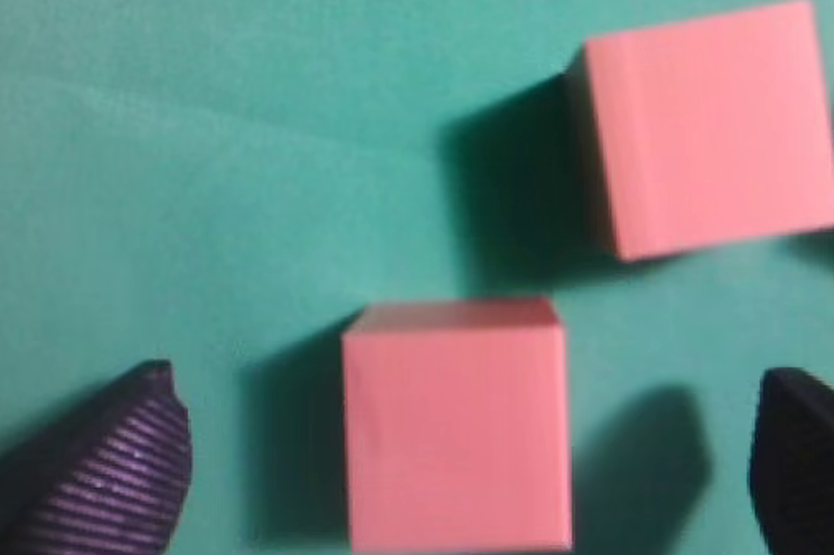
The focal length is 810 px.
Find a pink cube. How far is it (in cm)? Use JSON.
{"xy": [457, 405], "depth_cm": 10.8}
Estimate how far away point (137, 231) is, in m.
0.141
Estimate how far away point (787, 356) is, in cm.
13.8
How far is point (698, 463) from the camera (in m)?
0.138
